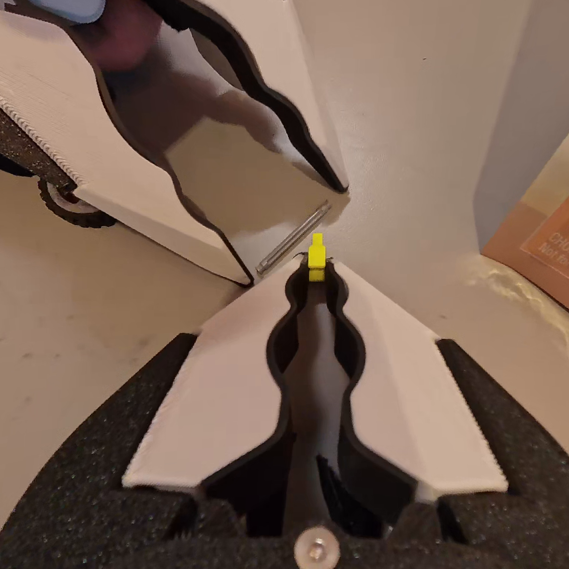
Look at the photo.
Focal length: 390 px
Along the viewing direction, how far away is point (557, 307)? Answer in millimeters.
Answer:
137 mm or so.
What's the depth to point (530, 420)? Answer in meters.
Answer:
It's 0.069 m away.
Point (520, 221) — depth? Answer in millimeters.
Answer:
Maybe 125 mm.
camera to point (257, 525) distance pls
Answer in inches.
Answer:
Depth: 5.3 in.
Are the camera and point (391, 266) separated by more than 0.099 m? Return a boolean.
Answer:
True
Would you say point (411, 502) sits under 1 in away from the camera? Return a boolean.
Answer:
False
